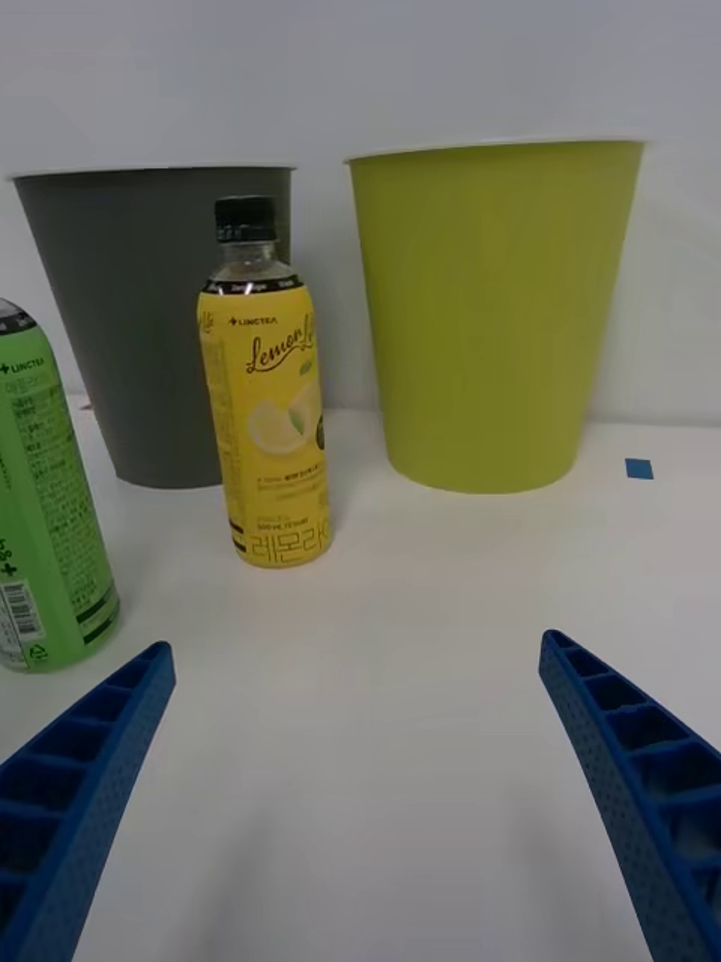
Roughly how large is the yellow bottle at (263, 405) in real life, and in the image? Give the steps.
True size ≈ 20.6 cm
Opposite edges: (244, 197), (279, 566)
Size in the image = √((279 - 244)² + (566 - 197)²) = 371 px
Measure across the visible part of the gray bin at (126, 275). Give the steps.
True size ≈ 23.1 cm
Opposite edges: (152, 168), (160, 487)
Size in the image = √((160 - 152)² + (487 - 168)²) = 319 px
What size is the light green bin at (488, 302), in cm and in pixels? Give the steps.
True size ≈ 23.0 cm
Opposite edges: (495, 144), (515, 491)
Size in the image = √((515 - 495)² + (491 - 144)²) = 348 px
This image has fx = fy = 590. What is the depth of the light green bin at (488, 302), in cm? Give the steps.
Distance from the camera = focal length · true size / size in the image = 590 · 23.0 / 348 = 39.0 cm
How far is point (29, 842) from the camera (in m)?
0.090
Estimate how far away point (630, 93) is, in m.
0.453
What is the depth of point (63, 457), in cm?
26.3
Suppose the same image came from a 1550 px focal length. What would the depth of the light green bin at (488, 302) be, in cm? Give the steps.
Distance from the camera = focal length · true size / size in the image = 1550 · 23.0 / 348 = 102.4 cm
